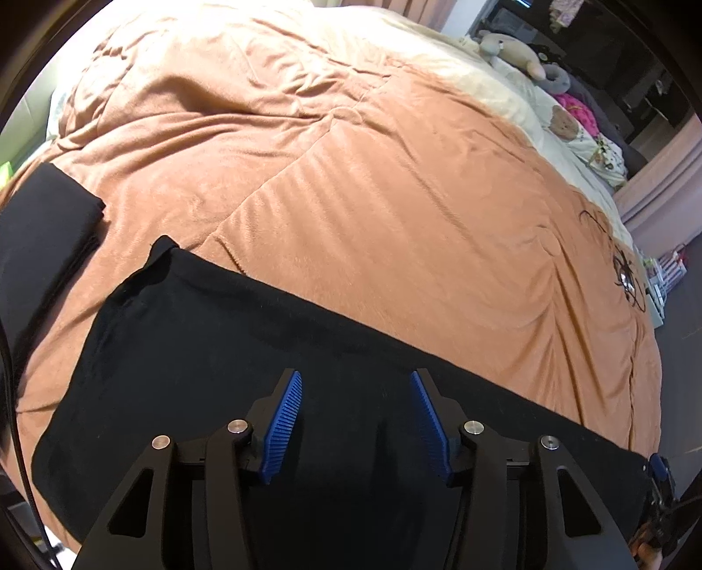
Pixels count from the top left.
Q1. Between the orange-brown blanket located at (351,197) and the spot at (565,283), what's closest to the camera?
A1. The orange-brown blanket located at (351,197), it seems.

